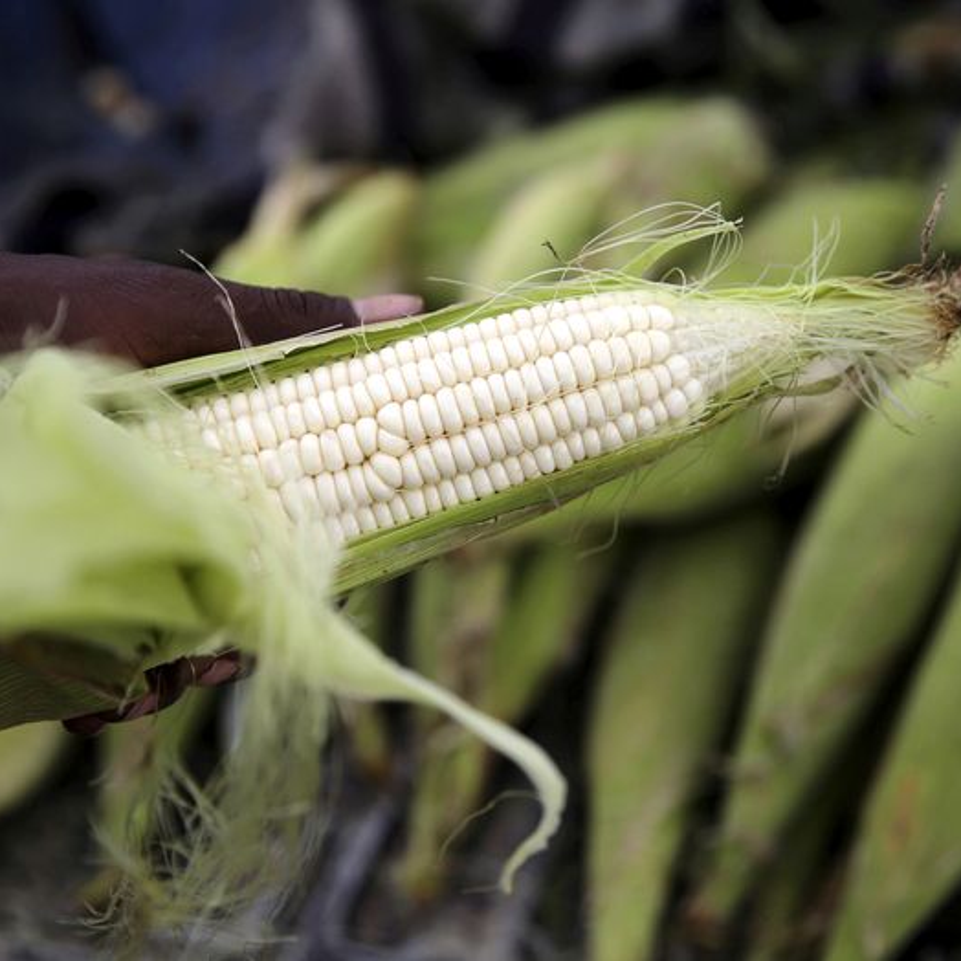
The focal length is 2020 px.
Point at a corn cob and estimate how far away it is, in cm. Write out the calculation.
Position in the image: (519, 398)
Edges: (156, 431), (960, 316)
Span in pixels = √((960 − 156)² + (431 − 316)²) = 812 px
True span ≈ 18.9 cm
Distance from the camera = focal length × true span ÷ span in pixels = 2020 × 18.9 ÷ 812 = 47.0 cm
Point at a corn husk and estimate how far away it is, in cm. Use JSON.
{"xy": [873, 578], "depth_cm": 66.0}
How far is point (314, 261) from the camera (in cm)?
81.6
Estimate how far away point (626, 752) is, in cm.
68.3
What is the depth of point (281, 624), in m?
0.422
